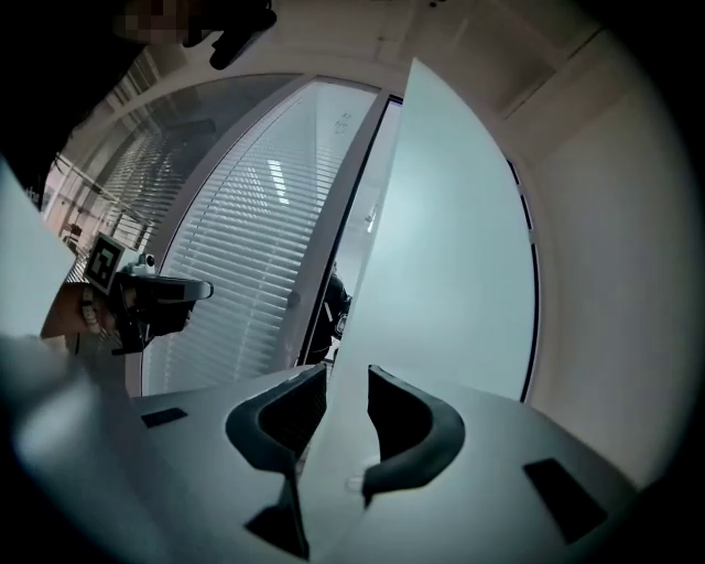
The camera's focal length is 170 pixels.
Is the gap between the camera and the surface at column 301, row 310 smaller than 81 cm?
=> yes
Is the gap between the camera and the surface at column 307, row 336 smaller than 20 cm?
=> no
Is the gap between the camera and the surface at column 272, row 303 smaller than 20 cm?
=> no
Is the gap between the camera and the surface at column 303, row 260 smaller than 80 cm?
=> yes
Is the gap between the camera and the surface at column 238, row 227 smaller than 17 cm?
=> no
